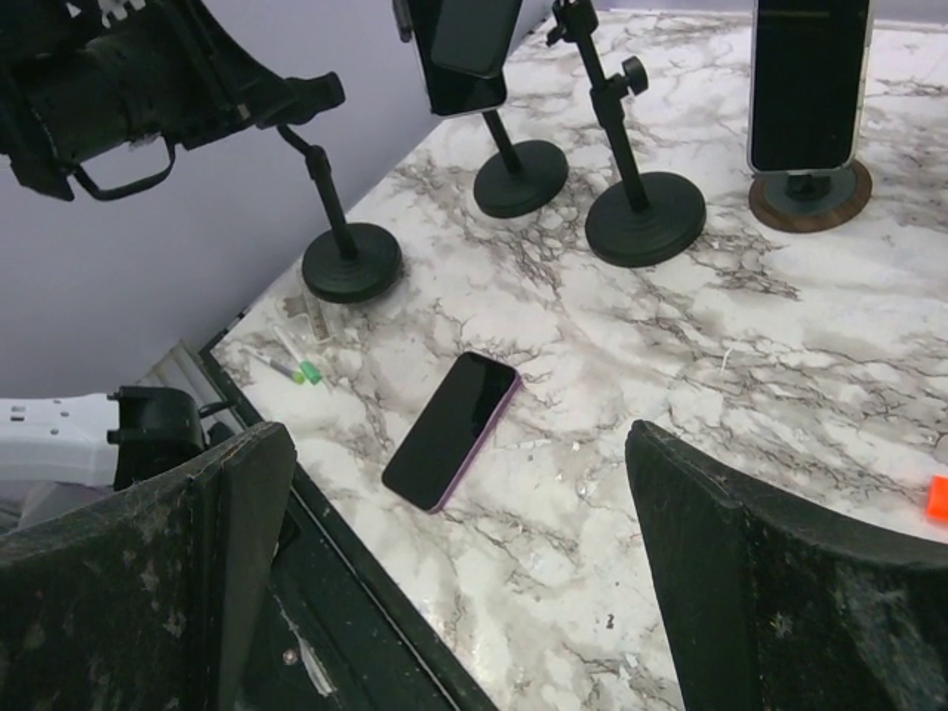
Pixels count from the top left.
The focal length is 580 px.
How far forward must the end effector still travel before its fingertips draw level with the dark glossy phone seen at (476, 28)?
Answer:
32.0 centimeters.
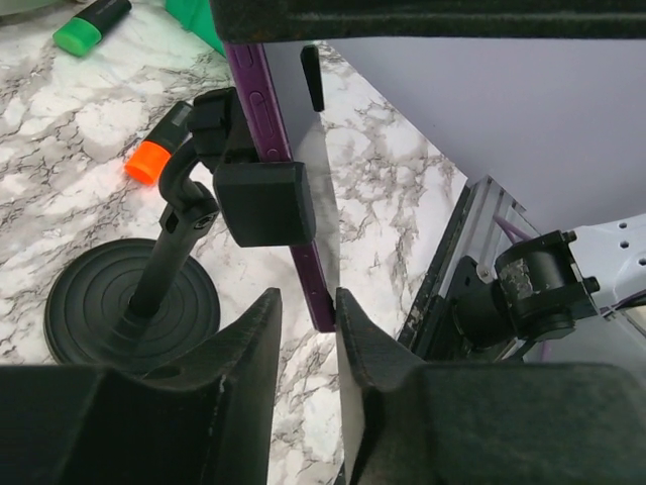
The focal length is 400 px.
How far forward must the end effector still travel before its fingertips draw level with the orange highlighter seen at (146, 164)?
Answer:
17.9 centimeters.
